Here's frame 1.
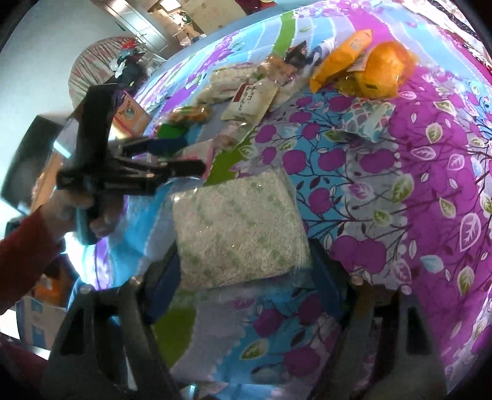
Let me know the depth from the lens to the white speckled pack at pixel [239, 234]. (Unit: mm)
101

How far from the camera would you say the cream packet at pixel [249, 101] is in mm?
201

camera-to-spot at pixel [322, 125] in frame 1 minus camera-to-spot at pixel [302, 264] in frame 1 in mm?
63

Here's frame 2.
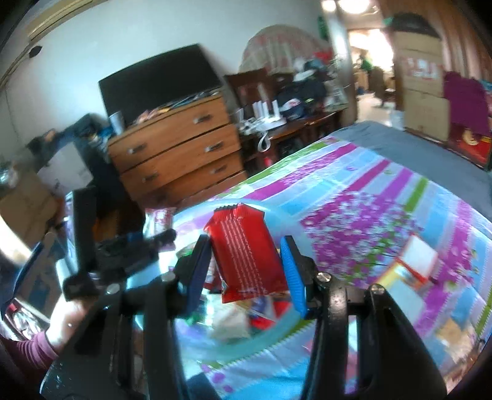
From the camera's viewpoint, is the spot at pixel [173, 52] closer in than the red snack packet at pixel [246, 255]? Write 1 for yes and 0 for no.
0

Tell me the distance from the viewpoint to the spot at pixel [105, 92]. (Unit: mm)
897

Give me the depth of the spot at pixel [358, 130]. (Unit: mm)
906

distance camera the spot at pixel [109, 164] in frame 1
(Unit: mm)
150

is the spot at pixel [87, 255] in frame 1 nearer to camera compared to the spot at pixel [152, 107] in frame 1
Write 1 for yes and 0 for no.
1

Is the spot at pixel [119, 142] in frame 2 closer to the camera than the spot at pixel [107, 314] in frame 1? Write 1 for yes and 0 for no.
0

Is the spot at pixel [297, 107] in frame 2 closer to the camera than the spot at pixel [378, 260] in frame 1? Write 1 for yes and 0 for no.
0

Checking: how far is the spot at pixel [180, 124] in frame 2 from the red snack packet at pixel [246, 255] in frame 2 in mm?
1117

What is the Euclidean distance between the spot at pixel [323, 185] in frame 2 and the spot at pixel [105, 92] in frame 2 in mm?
1427

